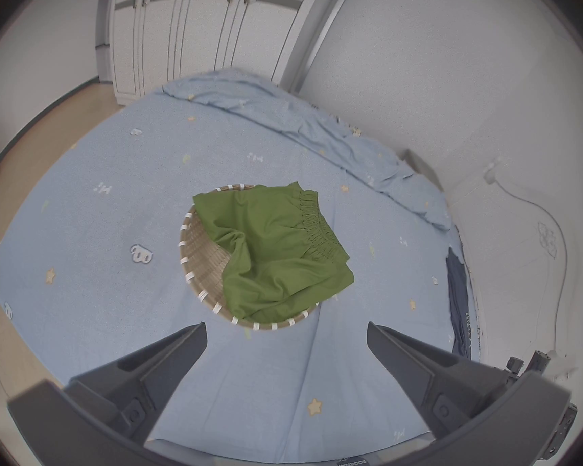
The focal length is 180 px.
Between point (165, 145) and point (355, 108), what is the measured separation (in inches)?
60.26

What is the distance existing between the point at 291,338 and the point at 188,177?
17.42 inches

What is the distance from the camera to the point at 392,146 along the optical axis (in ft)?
4.769

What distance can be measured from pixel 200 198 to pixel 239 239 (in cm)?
9.7

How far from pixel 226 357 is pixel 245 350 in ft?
0.115

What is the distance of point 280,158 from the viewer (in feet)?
1.832

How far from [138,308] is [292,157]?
1.954ft

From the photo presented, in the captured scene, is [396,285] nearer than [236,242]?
No

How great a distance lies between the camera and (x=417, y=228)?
71.3 centimetres

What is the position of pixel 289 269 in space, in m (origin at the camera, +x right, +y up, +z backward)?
(-0.004, -0.061, -0.288)

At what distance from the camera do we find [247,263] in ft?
0.884

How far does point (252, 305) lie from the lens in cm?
23.4

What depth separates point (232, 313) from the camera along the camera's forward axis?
0.218 metres

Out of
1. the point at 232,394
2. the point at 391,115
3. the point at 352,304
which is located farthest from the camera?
the point at 391,115

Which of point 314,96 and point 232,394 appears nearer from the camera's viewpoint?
point 232,394

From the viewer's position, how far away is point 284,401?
23.6cm

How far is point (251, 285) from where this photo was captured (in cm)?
24.8

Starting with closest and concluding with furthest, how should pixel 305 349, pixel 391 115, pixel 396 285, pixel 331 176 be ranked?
1. pixel 305 349
2. pixel 396 285
3. pixel 331 176
4. pixel 391 115

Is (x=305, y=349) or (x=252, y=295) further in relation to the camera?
(x=305, y=349)

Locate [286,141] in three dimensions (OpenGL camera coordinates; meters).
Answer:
(-0.018, 0.352, -0.629)

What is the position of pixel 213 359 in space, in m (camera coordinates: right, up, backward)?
(-0.132, -0.213, -0.237)

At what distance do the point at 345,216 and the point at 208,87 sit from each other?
78.6 cm

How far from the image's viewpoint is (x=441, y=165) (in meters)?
1.402
